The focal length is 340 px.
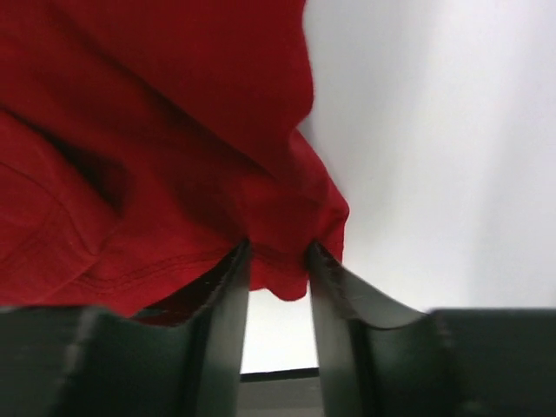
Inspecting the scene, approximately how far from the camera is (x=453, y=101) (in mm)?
127

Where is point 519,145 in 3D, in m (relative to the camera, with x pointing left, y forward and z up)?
(-0.097, 0.137, 0.025)

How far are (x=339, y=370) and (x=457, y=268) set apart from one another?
128 millimetres

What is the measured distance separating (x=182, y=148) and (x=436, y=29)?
0.096 m

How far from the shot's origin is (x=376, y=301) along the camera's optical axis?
0.270 ft

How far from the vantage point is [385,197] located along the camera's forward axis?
0.149 meters

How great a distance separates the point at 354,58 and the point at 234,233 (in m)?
0.081

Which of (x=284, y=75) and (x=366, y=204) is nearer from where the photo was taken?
(x=284, y=75)

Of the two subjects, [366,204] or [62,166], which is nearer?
[62,166]

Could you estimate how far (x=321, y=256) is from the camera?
0.122 meters

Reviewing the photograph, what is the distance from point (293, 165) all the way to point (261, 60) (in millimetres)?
36

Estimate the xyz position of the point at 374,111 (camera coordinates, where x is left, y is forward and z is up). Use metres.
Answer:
(-0.035, 0.128, 0.036)

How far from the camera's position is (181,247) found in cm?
14.2

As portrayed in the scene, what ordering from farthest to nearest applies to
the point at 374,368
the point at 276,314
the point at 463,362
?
the point at 276,314 → the point at 374,368 → the point at 463,362

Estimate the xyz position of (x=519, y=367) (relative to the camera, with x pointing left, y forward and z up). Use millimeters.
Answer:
(-22, 30, -15)

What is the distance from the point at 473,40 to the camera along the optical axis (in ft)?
0.379

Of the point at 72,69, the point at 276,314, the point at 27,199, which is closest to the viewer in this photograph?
the point at 72,69

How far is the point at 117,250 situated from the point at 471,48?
155 millimetres

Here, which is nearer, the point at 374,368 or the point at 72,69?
the point at 374,368

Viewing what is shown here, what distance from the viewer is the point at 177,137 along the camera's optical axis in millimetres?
118

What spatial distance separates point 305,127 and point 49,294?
134 mm

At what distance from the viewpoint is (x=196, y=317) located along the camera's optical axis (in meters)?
0.069

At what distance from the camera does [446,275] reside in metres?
0.176
